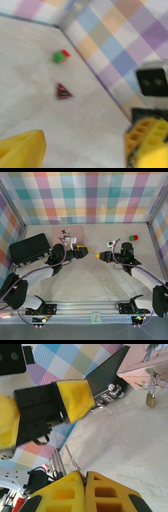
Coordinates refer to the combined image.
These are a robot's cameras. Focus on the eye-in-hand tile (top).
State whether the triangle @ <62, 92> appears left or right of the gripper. left
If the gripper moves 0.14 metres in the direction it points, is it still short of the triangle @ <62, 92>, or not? yes
